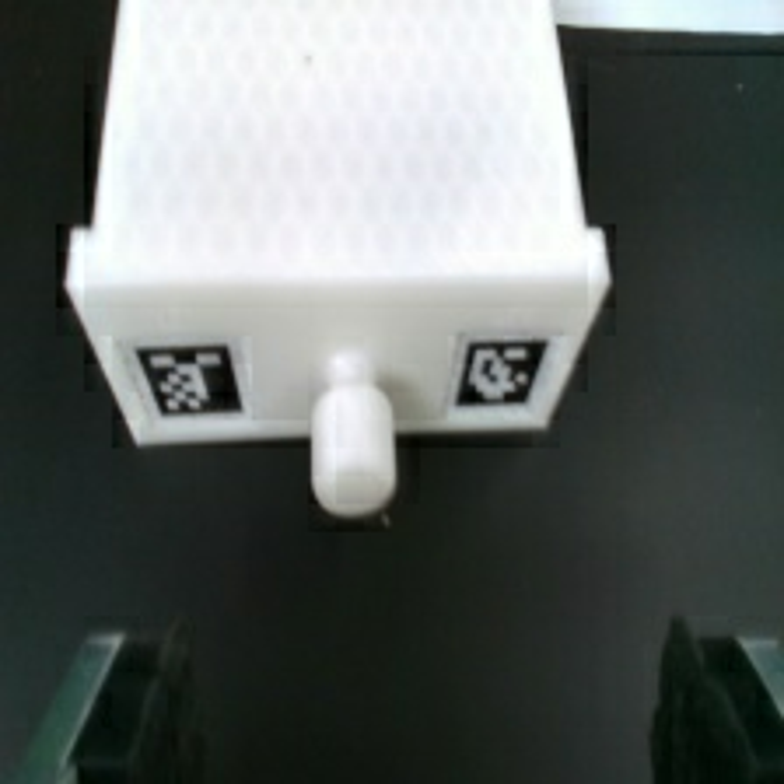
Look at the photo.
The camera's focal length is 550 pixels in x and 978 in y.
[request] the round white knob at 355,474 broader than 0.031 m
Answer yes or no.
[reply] No.
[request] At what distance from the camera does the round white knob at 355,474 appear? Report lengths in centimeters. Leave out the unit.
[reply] 11.9
